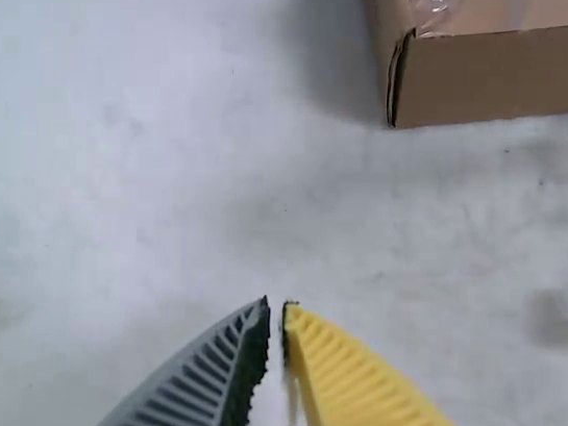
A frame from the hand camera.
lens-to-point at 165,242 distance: 180 mm
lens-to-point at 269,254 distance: 175 mm
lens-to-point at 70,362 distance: 164 mm
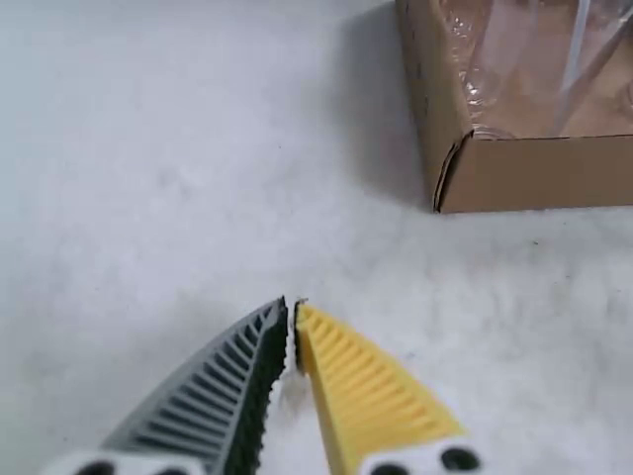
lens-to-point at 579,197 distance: 188 mm
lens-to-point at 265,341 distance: 113 mm
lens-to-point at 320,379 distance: 103 mm
